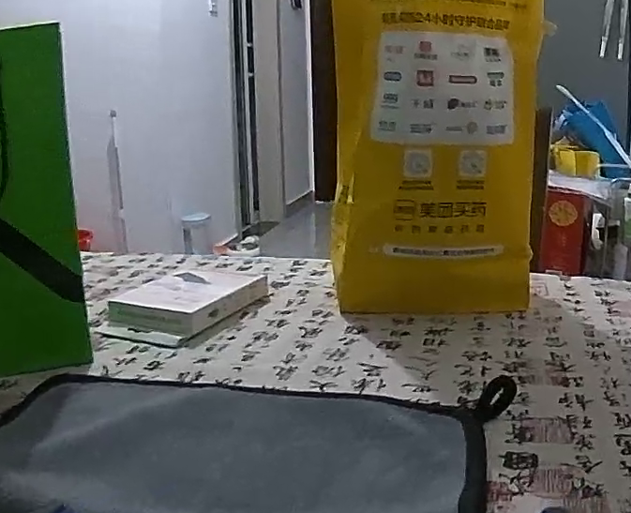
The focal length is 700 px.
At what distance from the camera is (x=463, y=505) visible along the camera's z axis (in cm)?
28.6

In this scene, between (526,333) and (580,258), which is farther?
(580,258)

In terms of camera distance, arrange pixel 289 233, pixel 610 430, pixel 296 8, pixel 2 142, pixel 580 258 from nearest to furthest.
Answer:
1. pixel 610 430
2. pixel 2 142
3. pixel 580 258
4. pixel 289 233
5. pixel 296 8

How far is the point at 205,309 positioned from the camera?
1.975ft

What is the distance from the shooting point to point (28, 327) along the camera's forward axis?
51.5cm

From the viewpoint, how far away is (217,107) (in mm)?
3544

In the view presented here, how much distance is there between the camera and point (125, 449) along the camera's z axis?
1.237ft

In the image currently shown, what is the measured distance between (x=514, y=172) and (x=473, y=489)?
0.347 meters

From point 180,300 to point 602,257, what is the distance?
1.742m

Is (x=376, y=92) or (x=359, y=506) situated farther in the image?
(x=376, y=92)

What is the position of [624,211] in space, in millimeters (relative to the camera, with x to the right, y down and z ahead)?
(926, -155, 1952)

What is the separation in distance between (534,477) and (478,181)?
287 mm

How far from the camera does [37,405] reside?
429 mm

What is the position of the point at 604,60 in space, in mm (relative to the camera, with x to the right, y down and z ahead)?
(1288, -913, 2872)

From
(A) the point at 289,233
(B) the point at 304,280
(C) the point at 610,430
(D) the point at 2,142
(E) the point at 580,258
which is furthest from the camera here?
(A) the point at 289,233

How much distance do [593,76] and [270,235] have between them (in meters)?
2.022

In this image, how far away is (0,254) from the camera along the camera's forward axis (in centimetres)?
49.7

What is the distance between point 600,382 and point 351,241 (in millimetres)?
248

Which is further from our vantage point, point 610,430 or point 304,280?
point 304,280

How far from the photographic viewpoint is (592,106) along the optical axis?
2.836 metres

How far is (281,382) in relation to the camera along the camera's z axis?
0.498 m

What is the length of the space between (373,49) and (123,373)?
0.335 m

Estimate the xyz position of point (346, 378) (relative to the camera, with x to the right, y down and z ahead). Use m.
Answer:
(0.023, 0.089, 0.503)
